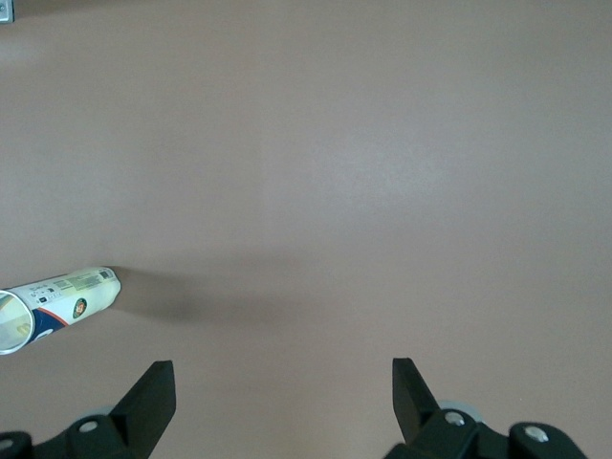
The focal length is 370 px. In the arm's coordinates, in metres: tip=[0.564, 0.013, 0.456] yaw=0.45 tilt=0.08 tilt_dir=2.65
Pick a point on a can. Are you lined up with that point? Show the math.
Can: at (39, 308)
Where the gripper would land: (312, 252)
Gap right in the image ≈ -0.320 m
Gap up in the image ≈ -0.041 m
Image right, in the arm's axes = (cos(yaw), sin(yaw)) = (cos(0.45), sin(0.45)) = (0.900, 0.435)
Image up, in the arm's axes = (-sin(yaw), cos(yaw)) = (-0.435, 0.900)
Move = gap right · image right + gap up · image up = -0.320 · (0.900, 0.435) + (-0.041) · (-0.435, 0.900) = (-0.270, -0.176) m
New position = tip + move = (0.564, 0.013) + (-0.270, -0.176) = (0.294, -0.163) m
Length of the move = √((-0.270)² + (-0.176)²) = 0.322 m
Lined up (within 0.02 m)? 0.322 ≥ 0.02, so no
